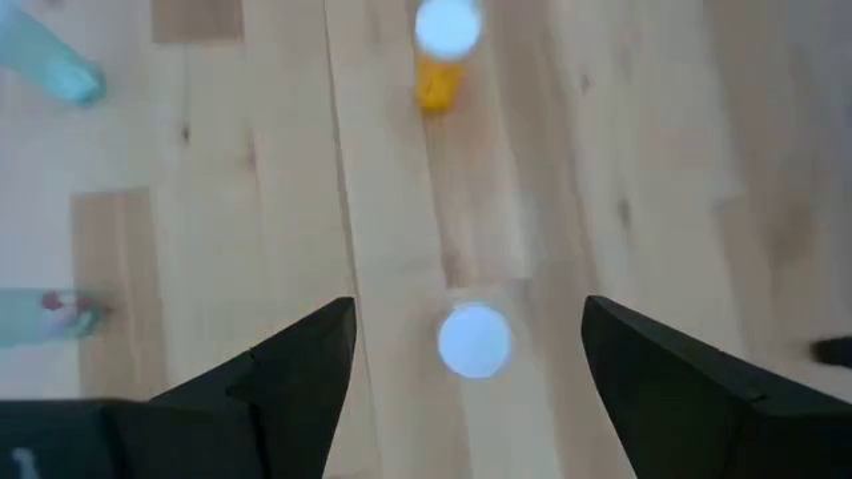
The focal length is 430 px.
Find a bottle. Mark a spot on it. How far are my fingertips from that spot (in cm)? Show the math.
Where the fingertips would meet: pixel (475, 315), depth ≈ 10.9 cm
Bottle: pixel (36, 55), depth ≈ 18.2 cm
Ahead = object depth − fingertip depth = 18.2 − 10.9 = 7.3 cm
Right of the fingertips ≈ -17.9 cm
Down from the fingertips ≈ -9.8 cm
Straight-line distance = √(ahead² + right² + down²) = √(7.3² + (-17.9)² + (-9.8)²) = 21.7 cm
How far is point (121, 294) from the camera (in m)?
0.21
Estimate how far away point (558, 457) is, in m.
0.21
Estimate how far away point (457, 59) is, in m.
0.17
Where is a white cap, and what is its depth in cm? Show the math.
Location: (447, 25)
Opposite edges: (416, 30), (479, 30)
Size in pixels = 479 − 416 = 63 px
Physical size ≈ 2.6 cm
Distance from the camera = focal length × physical size ÷ size in pixels = 430 × 2.6 ÷ 63 = 17.7 cm
